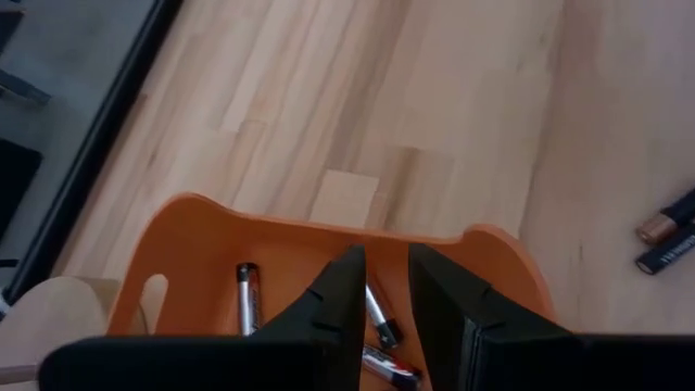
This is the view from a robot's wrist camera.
If the orange tray near (201, 238) were pushed to the right in the image, would it end up nearer the photo's centre?
A) no B) yes
-> B) yes
Which direction in the picture, left or right, would the battery near (247, 269) travel if it were pushed directly toward the gripper?
A) left B) right
-> B) right
